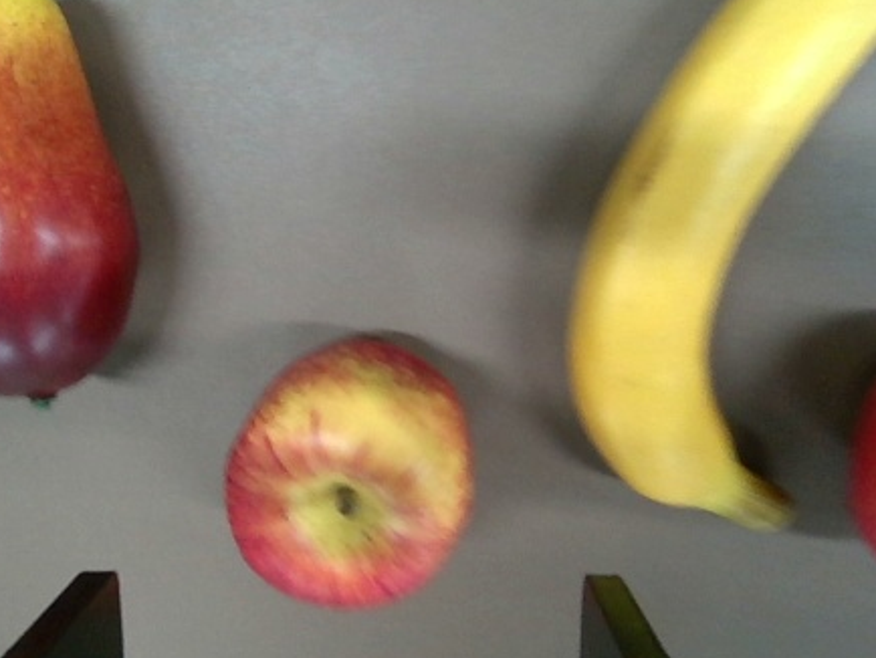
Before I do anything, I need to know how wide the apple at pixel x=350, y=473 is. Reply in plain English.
About 6.6 cm.

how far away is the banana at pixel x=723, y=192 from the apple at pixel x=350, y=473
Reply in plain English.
~12.3 cm

